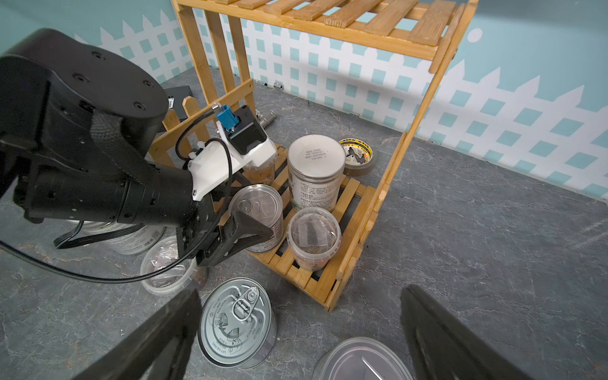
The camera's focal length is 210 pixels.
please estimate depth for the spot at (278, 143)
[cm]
around 51.3cm
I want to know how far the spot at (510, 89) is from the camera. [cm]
around 41.7cm
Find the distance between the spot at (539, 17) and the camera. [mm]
around 346mm
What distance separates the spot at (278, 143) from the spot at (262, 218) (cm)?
around 25.8cm
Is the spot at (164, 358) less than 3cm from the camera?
no
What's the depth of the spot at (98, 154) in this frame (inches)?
around 5.7in
